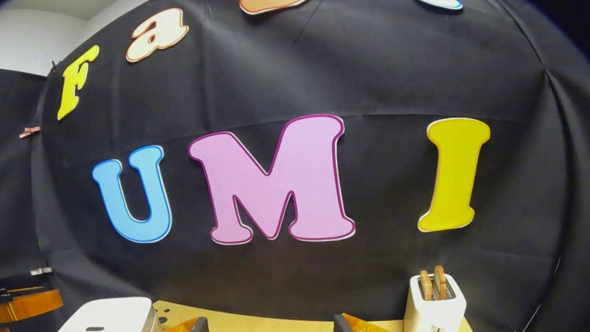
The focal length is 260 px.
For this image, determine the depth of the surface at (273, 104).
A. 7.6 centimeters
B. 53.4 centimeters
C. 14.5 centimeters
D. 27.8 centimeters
B
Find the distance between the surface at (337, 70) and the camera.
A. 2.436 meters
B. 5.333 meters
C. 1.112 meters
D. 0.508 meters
D
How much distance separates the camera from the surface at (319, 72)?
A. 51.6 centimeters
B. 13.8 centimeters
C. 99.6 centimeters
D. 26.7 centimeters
A
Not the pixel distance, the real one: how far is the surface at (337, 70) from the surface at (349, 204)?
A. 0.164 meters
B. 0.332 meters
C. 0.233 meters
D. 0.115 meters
B
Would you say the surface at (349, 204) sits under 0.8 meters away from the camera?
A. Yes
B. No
A
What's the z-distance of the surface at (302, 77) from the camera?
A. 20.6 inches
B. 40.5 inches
A
